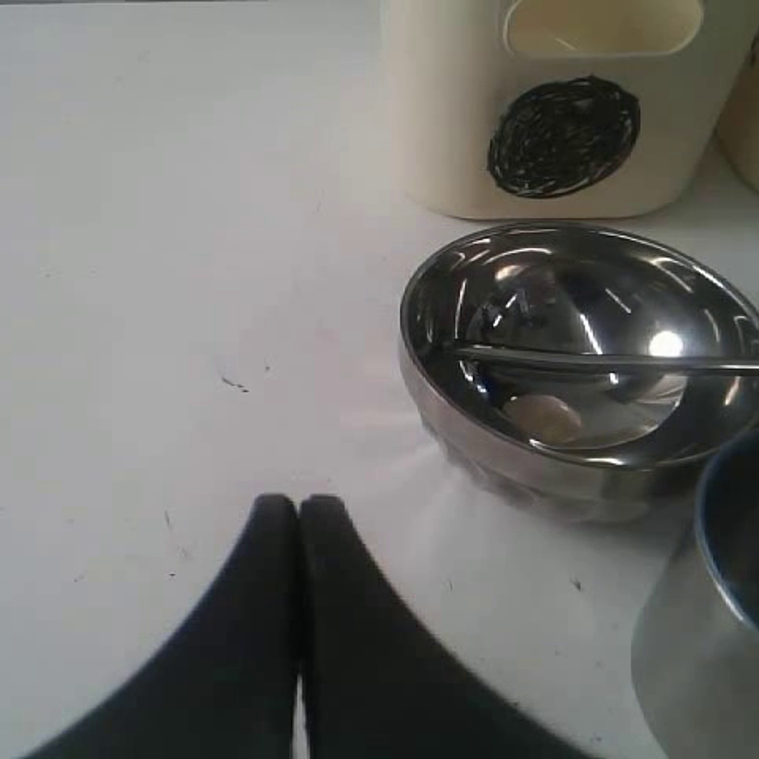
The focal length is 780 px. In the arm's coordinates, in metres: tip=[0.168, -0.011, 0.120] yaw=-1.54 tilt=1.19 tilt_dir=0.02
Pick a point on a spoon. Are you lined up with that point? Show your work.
Spoon: at (622, 361)
Spot straight below the gripper: below the image
Error right in the image: about 0.110 m
Error up in the image: about 0.120 m
Image right, in the arm's axes = (cos(yaw), sin(yaw)) = (cos(-1.54), sin(-1.54)) = (0.031, -1.000)
Image up, in the arm's axes = (-sin(yaw), cos(yaw)) = (1.000, 0.031)
Move = error right * image right + error up * image up = 0.110 * (0.031, -1.000) + 0.120 * (1.000, 0.031) = (0.123, -0.106) m
Goal = tip + move = (0.168, -0.011) + (0.123, -0.106) = (0.291, -0.117) m
Length of the move = sqrt(0.123^2 + (-0.106)^2) = 0.162 m
Lined up (within 0.02 m)? 0.162 >= 0.02, so no
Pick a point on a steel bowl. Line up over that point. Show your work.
Steel bowl: at (606, 419)
Spot straight below the gripper: below the image
Error right in the image: about 0.105 m
Error up in the image: about 0.108 m
Image right, in the arm's axes = (cos(yaw), sin(yaw)) = (cos(-1.54), sin(-1.54)) = (0.031, -1.000)
Image up, in the arm's axes = (-sin(yaw), cos(yaw)) = (1.000, 0.031)
Move = error right * image right + error up * image up = 0.105 * (0.031, -1.000) + 0.108 * (1.000, 0.031) = (0.111, -0.102) m
Goal = tip + move = (0.168, -0.011) + (0.111, -0.102) = (0.279, -0.113) m
Length of the move = sqrt(0.111^2 + (-0.102)^2) = 0.151 m
Already lined up (within 0.02 m)? 0.151 >= 0.02, so no
